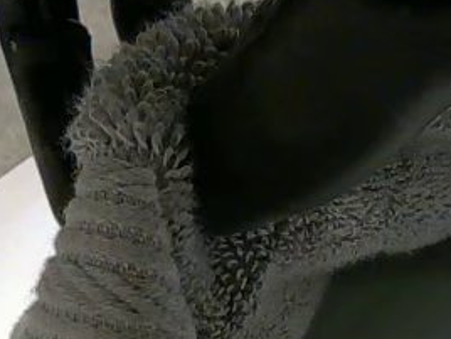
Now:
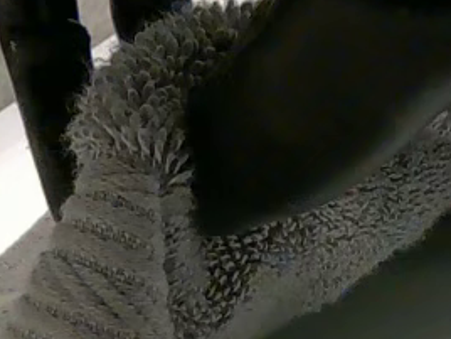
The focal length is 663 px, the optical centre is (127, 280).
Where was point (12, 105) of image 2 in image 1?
hidden
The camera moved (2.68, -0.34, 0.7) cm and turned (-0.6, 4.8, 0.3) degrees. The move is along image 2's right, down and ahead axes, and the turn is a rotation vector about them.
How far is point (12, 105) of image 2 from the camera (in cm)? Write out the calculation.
Same point in image 1: hidden, so can't triangulate
Depth by eye ≈ 74.0 cm
